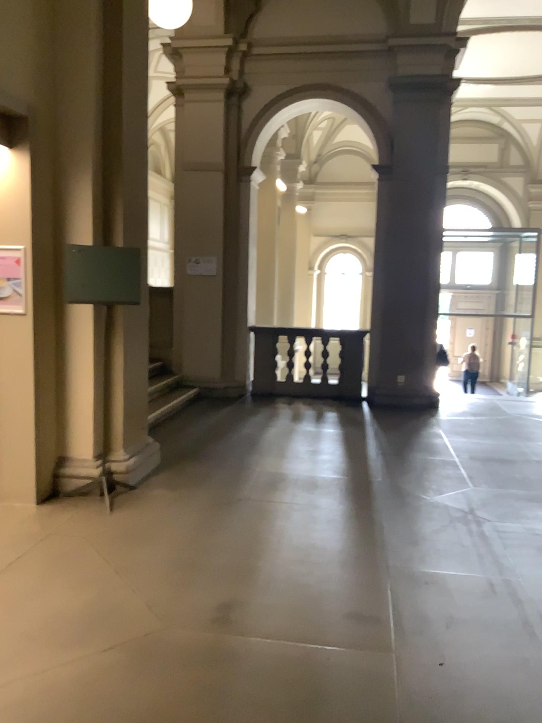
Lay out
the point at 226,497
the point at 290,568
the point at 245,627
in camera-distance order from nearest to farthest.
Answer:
the point at 245,627
the point at 290,568
the point at 226,497

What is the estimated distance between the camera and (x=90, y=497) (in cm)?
436

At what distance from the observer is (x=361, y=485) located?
4750 millimetres

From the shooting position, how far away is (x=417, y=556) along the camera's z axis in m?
3.53

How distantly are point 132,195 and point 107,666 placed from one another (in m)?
3.42

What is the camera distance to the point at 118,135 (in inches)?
178

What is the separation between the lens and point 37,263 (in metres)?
4.22

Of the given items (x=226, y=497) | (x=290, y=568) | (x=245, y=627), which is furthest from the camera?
(x=226, y=497)

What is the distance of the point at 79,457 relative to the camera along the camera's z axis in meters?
4.59

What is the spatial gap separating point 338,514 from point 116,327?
2051 mm

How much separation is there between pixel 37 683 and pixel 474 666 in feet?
5.79

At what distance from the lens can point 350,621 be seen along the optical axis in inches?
111

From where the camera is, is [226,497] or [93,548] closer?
[93,548]

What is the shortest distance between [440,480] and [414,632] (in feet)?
7.47

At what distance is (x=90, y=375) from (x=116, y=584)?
1777 mm

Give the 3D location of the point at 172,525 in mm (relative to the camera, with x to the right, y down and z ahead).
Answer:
(-629, 1105, 3895)

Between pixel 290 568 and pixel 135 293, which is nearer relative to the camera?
pixel 290 568

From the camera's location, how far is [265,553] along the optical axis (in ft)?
11.5

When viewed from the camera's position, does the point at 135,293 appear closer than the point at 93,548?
No

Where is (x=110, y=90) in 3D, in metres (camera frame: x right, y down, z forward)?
(-1.15, -1.90, 4.37)

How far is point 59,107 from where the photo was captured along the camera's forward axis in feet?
13.8

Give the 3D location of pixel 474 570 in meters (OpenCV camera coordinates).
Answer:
(1.14, 1.21, 3.37)

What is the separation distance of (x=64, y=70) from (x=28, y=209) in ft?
3.27
